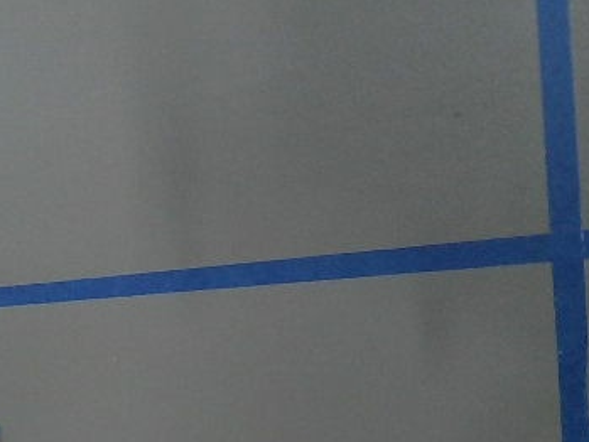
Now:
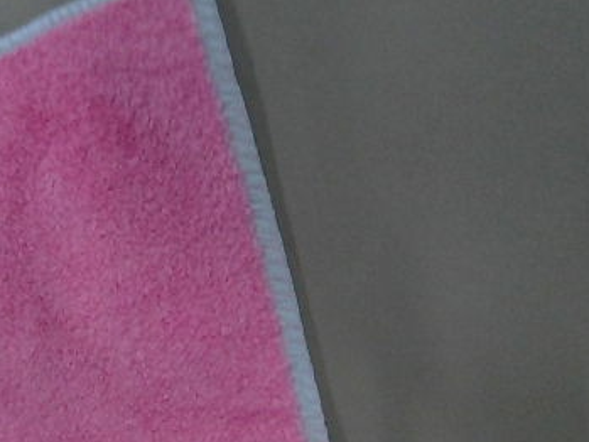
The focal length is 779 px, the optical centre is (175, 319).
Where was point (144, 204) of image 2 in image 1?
out of view
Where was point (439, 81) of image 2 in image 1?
out of view
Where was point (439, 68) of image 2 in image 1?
out of view
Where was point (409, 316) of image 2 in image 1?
out of view
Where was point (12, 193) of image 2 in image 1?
out of view
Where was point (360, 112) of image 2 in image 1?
out of view
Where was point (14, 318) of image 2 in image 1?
out of view
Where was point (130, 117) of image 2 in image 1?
out of view
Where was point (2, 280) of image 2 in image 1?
out of view
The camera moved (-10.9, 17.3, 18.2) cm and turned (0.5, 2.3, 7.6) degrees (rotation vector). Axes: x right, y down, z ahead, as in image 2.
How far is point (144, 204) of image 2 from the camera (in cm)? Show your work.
In image 1: out of view, so can't triangulate
Depth by eye ≈ 22.5 cm
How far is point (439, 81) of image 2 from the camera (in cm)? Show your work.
In image 1: out of view, so can't triangulate
Depth by eye ≈ 19.0 cm
